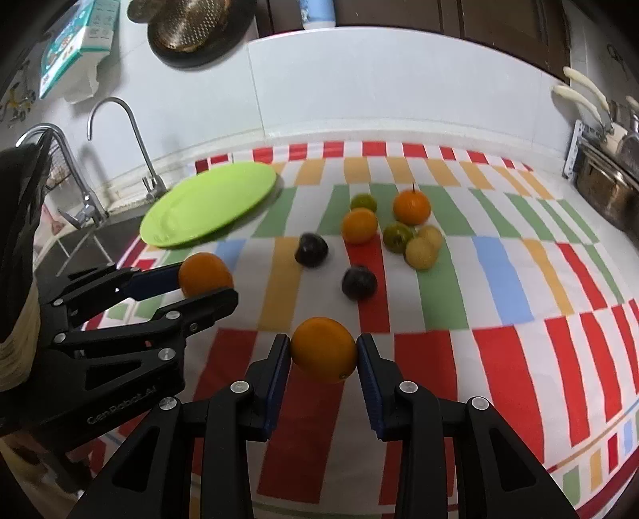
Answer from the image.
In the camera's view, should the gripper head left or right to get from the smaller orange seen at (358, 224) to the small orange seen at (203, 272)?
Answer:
left
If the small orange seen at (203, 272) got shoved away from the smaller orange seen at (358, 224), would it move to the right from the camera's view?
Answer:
no
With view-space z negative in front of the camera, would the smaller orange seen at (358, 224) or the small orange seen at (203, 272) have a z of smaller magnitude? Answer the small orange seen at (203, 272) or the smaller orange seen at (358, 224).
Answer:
the small orange
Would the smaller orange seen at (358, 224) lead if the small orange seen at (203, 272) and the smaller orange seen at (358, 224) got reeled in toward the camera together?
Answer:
no
